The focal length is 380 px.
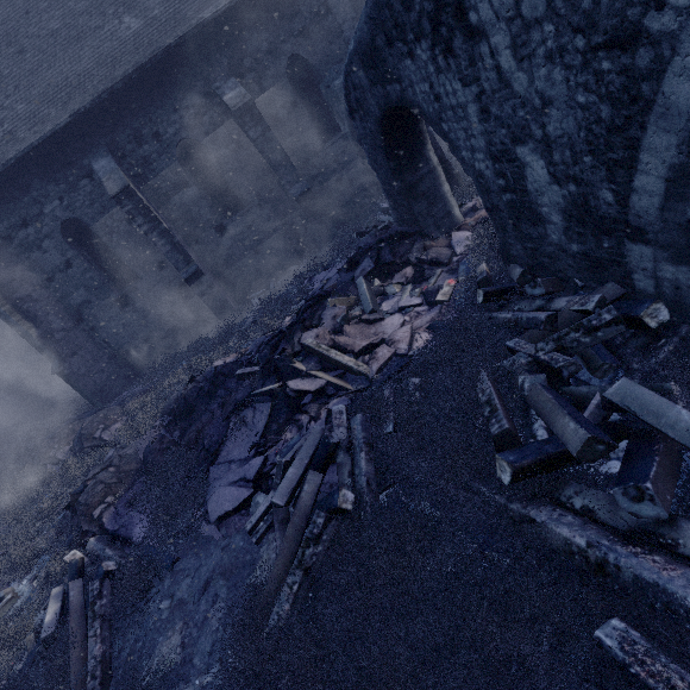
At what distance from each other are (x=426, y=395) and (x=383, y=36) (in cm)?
462

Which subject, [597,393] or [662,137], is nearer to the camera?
[662,137]

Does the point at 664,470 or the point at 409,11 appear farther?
the point at 409,11

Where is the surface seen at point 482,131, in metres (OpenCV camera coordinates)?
(1.53, -2.39, 4.34)

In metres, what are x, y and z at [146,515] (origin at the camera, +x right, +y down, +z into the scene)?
(-3.14, 2.71, 5.90)

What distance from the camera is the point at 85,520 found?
6510 millimetres

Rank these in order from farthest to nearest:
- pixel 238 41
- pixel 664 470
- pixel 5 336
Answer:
pixel 5 336 > pixel 238 41 > pixel 664 470

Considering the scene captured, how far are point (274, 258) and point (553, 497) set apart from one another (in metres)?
12.4

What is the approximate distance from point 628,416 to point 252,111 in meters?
12.0

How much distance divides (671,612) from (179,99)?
14.5m

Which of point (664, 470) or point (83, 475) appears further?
point (83, 475)

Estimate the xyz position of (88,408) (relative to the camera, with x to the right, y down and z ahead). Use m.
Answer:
(-9.13, 2.28, 13.30)

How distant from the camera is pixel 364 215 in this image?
46.8 feet

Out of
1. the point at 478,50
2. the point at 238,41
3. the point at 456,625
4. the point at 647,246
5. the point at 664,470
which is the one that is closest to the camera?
the point at 664,470

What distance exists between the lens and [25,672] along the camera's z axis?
15.5 ft

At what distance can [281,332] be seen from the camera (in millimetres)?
7688

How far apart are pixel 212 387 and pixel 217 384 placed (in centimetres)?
11

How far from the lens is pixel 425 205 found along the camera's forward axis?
813 cm

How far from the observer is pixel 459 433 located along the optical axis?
3863 millimetres

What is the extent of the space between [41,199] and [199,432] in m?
9.71

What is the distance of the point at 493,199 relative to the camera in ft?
16.2

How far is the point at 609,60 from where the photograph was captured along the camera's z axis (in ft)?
8.83

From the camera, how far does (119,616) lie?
495cm
